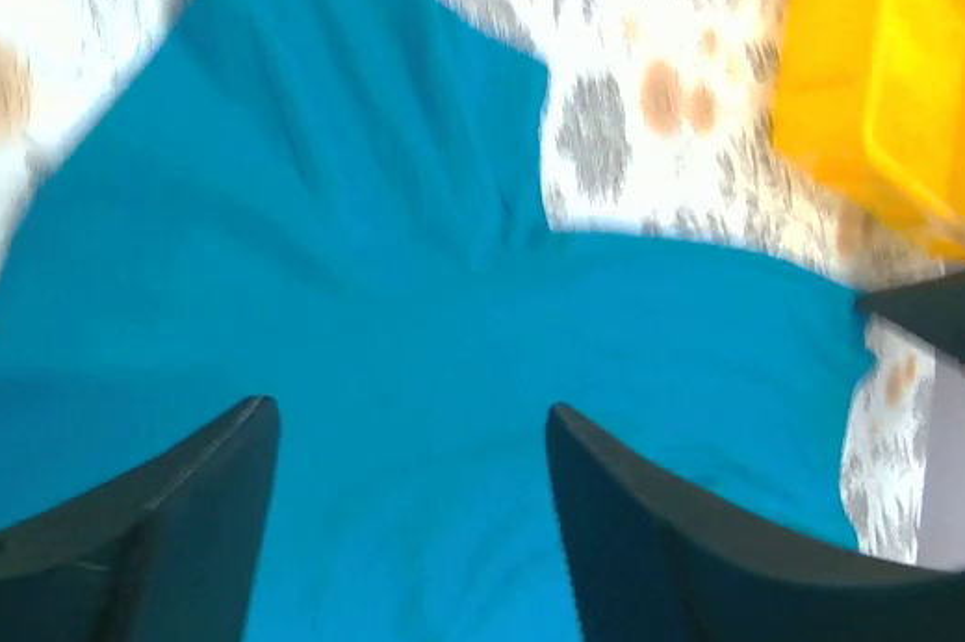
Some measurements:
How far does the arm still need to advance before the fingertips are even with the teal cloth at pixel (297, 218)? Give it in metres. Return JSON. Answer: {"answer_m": 0.104}
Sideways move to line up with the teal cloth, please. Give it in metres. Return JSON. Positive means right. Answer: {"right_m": -0.038}
